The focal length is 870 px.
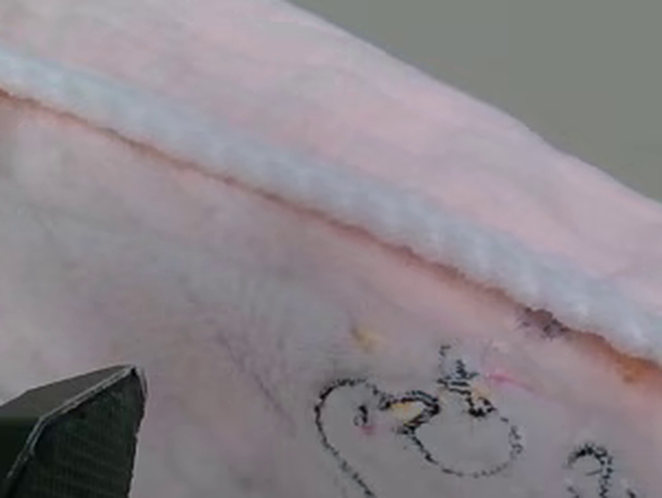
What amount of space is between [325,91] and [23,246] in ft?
0.266

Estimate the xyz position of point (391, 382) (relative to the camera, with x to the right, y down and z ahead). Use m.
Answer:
(0.010, 0.023, 0.147)

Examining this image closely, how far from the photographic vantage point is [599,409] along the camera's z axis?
14.9 cm

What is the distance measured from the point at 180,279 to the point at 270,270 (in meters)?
0.017

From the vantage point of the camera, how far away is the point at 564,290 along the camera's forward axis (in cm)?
16.0

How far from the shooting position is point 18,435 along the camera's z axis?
0.242ft

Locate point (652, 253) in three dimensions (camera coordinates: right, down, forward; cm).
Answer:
(6.5, 0.1, 17.3)

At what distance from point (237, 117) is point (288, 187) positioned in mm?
27

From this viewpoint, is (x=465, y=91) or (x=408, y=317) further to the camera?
(x=465, y=91)

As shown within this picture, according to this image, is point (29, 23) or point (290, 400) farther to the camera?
point (29, 23)

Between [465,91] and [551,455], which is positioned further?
[465,91]

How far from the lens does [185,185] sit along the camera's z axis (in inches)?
6.92

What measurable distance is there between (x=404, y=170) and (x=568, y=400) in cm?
6.3

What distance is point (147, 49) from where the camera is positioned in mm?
203

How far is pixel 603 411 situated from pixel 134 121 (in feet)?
0.361

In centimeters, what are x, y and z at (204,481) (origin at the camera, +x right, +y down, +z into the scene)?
(-1.8, 3.4, 12.4)

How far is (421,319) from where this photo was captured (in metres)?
0.158

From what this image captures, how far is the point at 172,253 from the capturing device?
0.159 m

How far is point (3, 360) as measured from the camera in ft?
0.445

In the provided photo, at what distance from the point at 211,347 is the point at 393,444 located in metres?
0.034

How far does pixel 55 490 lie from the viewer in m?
0.075
